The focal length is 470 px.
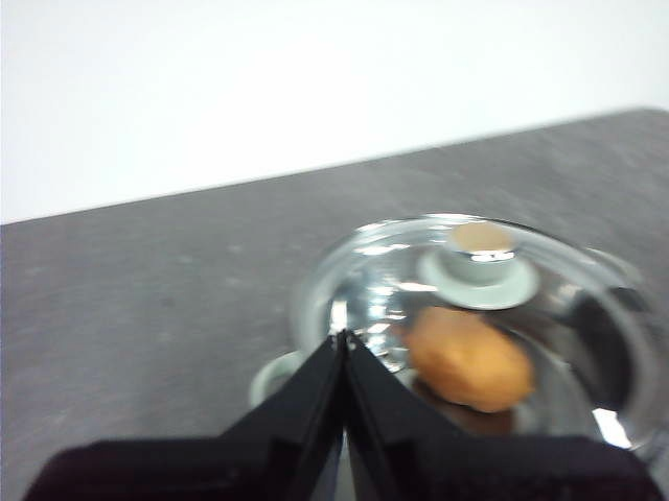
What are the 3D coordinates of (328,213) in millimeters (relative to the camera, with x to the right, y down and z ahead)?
(-20, -55, 686)

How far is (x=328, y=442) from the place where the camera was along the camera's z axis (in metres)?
0.10

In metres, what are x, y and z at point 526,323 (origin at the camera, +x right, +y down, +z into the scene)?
(0.150, 0.059, 0.388)

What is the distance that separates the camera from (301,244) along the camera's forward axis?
62.6cm

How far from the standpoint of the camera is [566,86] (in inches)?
35.19

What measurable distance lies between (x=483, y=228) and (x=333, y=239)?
351 mm

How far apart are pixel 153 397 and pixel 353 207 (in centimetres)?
37.9

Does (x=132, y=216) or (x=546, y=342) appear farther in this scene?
(x=132, y=216)

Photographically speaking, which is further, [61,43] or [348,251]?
[61,43]

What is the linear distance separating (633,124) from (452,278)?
0.81 meters

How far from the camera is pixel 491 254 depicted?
0.28 meters

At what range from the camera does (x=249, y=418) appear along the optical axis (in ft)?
0.28

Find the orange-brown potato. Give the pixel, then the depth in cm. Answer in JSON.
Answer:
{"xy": [468, 357], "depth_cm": 32.4}

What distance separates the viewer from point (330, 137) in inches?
31.42

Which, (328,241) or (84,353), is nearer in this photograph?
(84,353)

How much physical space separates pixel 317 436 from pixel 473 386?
0.26 meters

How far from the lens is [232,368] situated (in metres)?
0.46

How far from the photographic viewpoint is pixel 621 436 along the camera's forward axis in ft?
0.83
